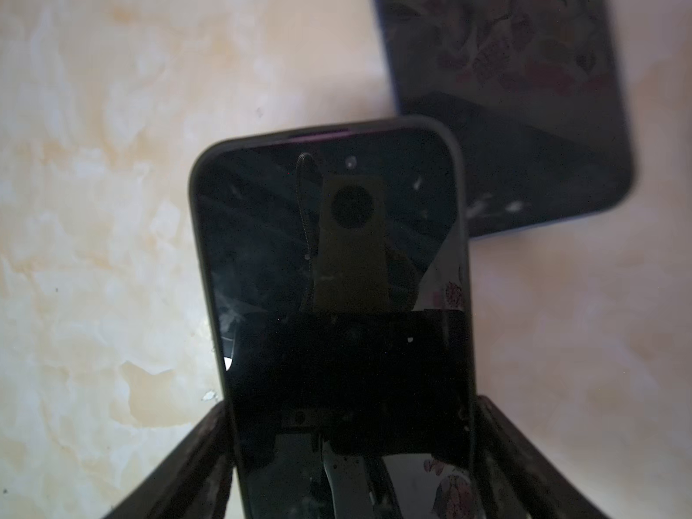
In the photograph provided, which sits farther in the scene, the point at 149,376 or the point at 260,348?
the point at 149,376

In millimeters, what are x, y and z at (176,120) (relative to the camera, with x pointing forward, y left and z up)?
(133, 77, 59)

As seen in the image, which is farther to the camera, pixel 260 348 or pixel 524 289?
pixel 524 289

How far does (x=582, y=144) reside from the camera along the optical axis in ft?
0.305

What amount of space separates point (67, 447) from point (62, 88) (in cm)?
17.2

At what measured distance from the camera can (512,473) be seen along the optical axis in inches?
2.80

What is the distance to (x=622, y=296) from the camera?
0.101 meters

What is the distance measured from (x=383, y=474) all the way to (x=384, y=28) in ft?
0.446

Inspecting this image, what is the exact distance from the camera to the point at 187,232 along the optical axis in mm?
136

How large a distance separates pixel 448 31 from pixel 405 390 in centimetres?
11.1

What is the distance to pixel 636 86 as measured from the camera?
3.75 inches

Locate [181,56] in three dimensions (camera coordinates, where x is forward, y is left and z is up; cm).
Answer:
(13.1, 7.4, 8.6)

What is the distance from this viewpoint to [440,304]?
0.078 m

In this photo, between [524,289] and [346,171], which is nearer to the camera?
[346,171]

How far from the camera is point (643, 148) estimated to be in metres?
0.096

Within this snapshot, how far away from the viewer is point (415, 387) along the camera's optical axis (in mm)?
80

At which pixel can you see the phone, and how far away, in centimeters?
(331, 270), 7.8 centimeters

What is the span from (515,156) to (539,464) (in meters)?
0.083
